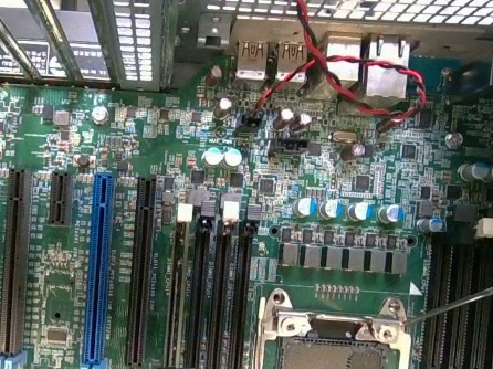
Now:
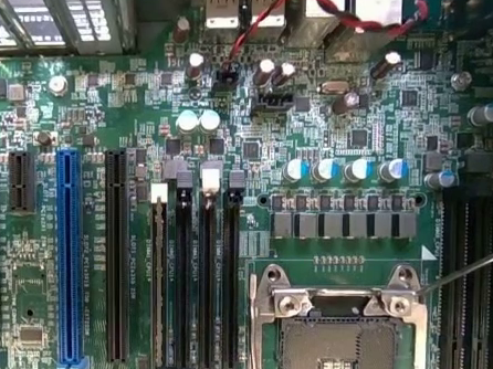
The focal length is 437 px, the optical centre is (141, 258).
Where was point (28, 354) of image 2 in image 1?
[52, 352]
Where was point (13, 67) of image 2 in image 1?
[61, 96]
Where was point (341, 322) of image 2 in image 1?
[334, 344]
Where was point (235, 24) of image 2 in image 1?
[262, 77]
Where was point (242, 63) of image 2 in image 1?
[265, 109]
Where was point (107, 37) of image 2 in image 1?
[150, 78]
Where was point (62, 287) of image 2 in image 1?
[90, 295]
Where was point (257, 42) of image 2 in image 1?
[279, 91]
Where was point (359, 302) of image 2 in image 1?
[352, 327]
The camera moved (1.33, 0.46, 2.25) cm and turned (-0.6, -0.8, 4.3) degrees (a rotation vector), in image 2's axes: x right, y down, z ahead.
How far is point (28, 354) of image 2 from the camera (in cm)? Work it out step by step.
Same point in image 1: (52, 352)
Lens distortion: small
Without the rotation = (52, 352) rotated by (0.6, 0.8, -4.3) degrees = (66, 353)
Disparity in x = 66 − 28 = 38 px
Pixels from centre = 66 − 141 = -75 px
Depth = (focal length × move right − pixels from centre × move ahead) ÷ disparity = (437 × 1.33 − (-75) × 2.25) ÷ 38 = (581.21 − (-168.75)) ÷ 38 = 749.96 ÷ 38 = 19.7 cm
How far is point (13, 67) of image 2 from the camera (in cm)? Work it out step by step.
Same point in image 1: (61, 96)
Lens distortion: small
Without the rotation = (61, 96) rotated by (0.6, 0.8, -4.3) degrees = (55, 97)
Disparity in x = 55 − 13 = 42 px
Pixels from centre = 55 − 141 = -86 px
Depth = (focal length × move right − pixels from centre × move ahead) ÷ disparity = (437 × 1.33 − (-86) × 2.25) ÷ 42 = (581.21 − (-193.5)) ÷ 42 = 774.71 ÷ 42 = 18.4 cm
